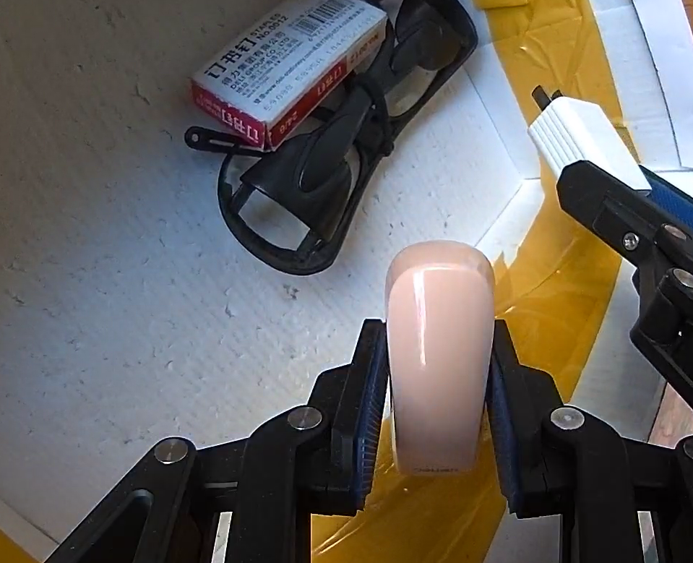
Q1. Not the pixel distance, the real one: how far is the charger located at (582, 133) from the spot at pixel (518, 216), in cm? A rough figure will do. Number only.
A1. 10

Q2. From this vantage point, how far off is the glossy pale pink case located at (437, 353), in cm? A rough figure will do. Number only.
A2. 9

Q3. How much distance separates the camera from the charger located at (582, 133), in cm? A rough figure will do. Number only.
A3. 13

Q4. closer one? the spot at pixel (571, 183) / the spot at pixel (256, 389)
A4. spot at pixel (571, 183)

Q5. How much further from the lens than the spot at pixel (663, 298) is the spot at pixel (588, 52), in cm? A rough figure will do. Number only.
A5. 9

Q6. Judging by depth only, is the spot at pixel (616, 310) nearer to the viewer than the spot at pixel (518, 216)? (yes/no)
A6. Yes

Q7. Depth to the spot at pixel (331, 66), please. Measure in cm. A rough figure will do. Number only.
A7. 14

